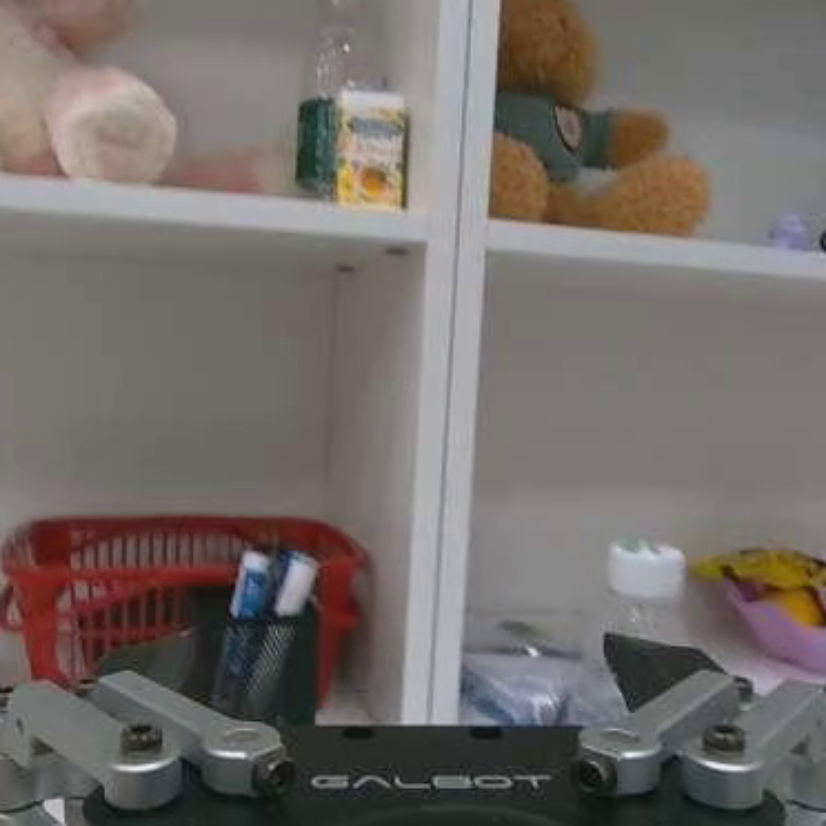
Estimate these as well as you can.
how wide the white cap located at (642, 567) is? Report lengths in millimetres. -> 35 millimetres
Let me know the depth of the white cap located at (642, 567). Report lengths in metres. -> 0.383 metres
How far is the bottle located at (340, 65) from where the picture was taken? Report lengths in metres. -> 0.596 metres
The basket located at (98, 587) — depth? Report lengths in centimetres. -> 56.7 centimetres
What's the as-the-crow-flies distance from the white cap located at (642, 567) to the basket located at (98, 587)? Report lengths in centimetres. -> 35.0 centimetres
